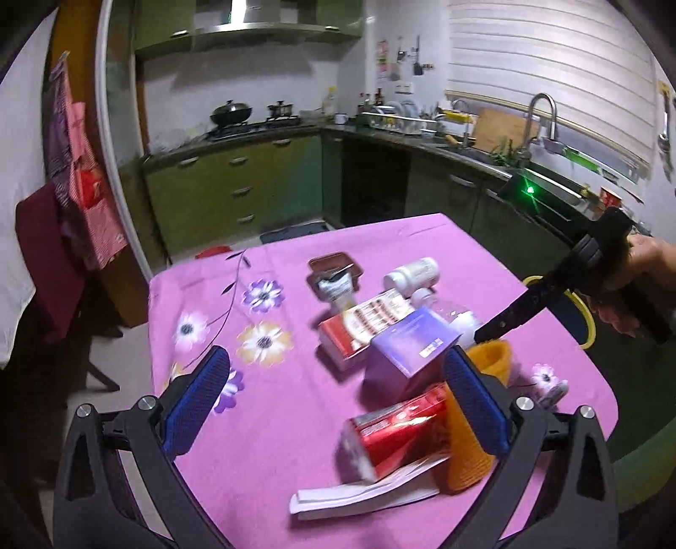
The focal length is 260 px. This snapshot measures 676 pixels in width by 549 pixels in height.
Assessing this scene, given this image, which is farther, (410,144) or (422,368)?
(410,144)

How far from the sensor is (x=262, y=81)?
167.0 cm

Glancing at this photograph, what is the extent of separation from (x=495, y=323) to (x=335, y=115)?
210.3 cm

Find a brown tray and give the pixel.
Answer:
(334, 264)

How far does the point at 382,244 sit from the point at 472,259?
0.595 ft

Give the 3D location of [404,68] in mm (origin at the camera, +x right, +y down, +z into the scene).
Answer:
(513, -1537, 1417)

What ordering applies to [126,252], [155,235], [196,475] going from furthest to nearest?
1. [155,235]
2. [126,252]
3. [196,475]

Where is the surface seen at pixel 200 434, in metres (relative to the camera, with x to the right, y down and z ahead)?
(-0.143, 0.168, 0.212)

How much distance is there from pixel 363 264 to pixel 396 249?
7.9cm

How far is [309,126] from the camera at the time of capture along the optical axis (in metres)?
1.67

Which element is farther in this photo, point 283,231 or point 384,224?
point 283,231

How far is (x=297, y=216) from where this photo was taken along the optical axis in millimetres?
2020

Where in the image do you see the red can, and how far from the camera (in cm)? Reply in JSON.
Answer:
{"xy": [397, 431], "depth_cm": 16.9}

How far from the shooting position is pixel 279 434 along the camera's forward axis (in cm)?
22.2

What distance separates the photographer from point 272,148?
159.7 centimetres

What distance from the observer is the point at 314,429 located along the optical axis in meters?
0.23

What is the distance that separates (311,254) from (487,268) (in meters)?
0.34

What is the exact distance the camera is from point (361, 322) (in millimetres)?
296

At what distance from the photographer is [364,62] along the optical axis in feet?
5.27
